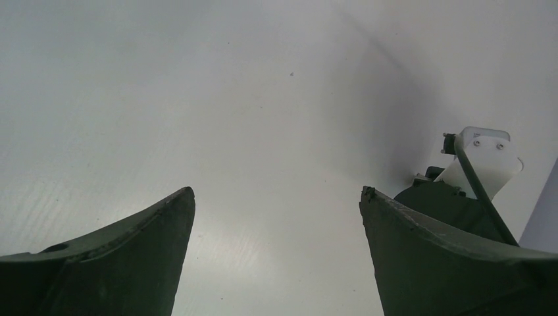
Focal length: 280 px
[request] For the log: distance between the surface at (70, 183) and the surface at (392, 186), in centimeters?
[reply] ~38.6 cm.
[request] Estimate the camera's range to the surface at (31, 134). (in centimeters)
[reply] ~20.6 cm.
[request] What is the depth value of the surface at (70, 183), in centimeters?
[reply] ~22.4 cm.
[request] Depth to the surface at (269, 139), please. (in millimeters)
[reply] ~302 mm.
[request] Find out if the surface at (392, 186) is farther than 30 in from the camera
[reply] No.
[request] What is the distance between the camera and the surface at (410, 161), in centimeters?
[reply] ~42.4 cm.
